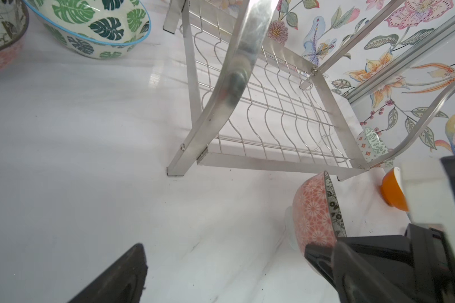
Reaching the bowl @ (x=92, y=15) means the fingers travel 8 inches to the left, 5 inches up and 9 inches forward.
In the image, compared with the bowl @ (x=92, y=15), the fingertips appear lower.
